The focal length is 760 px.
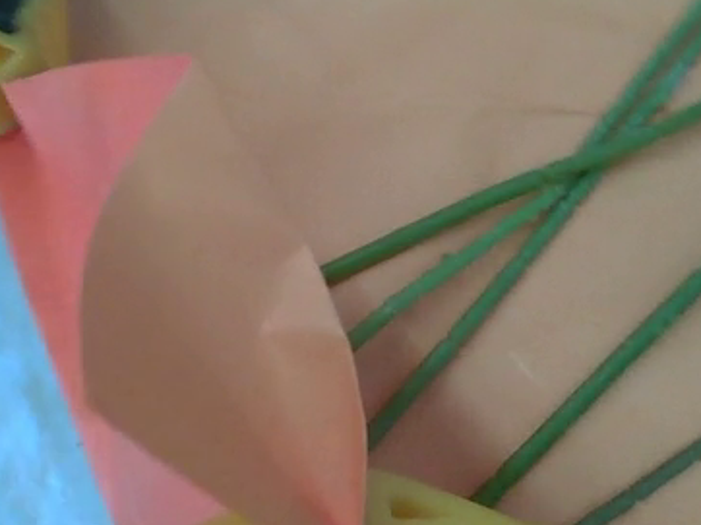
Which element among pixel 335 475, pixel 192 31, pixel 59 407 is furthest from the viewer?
pixel 192 31

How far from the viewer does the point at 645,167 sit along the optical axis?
0.706ft

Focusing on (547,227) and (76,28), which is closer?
(547,227)

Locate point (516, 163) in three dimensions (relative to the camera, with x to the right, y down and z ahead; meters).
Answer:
(0.049, -0.029, 0.224)

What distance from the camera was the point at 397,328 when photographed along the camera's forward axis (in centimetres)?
21.6

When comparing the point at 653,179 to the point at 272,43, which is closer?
the point at 653,179

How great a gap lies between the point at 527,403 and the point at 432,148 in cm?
8.0

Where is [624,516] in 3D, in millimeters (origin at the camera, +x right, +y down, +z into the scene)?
(68, 62, 191)

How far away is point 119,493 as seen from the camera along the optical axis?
8.50 inches

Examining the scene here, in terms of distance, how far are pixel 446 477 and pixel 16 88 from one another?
16.2 cm

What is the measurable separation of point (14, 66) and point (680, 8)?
0.642ft

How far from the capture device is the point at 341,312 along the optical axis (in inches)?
8.73

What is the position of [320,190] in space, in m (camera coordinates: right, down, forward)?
(-0.009, -0.022, 0.235)

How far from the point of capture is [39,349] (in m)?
0.239

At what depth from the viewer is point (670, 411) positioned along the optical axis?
0.641ft

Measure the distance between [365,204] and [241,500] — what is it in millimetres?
160

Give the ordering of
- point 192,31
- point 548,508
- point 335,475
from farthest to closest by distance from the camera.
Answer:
point 192,31 > point 548,508 > point 335,475

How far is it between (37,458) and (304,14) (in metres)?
0.165

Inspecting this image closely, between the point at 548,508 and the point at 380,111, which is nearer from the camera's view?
the point at 548,508

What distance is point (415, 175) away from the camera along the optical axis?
0.754ft

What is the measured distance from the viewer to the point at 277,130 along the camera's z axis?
245mm

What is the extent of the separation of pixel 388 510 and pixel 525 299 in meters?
0.138

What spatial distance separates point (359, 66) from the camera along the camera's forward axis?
24.5 centimetres
